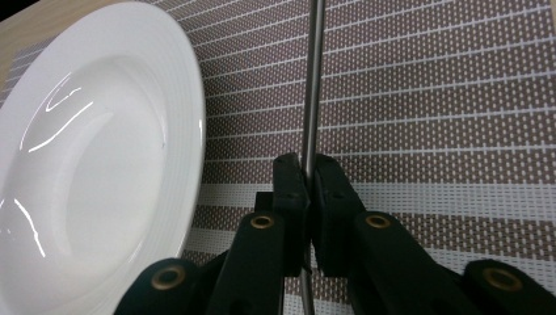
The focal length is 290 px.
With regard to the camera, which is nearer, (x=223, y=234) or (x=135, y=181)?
(x=223, y=234)

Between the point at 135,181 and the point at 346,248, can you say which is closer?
the point at 346,248

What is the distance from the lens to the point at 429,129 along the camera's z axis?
10.8 cm

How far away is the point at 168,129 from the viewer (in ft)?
0.43

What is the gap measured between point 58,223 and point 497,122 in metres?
0.25

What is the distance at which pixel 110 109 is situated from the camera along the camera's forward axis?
0.19 m

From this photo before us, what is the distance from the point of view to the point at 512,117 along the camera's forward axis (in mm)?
97

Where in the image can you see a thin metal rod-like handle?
(312,85)

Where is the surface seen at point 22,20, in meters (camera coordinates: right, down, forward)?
(-0.307, -0.165, 0.342)

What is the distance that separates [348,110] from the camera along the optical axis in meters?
0.12

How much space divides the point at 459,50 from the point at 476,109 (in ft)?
0.08

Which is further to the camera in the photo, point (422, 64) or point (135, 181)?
point (135, 181)

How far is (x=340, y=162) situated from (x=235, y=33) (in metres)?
0.10

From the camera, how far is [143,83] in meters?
0.17

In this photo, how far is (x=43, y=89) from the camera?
19.9 centimetres

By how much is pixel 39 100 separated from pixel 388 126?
230mm

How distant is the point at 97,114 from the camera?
0.20 meters

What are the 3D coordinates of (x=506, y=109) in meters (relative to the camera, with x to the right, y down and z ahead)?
(0.080, -0.017, 0.098)
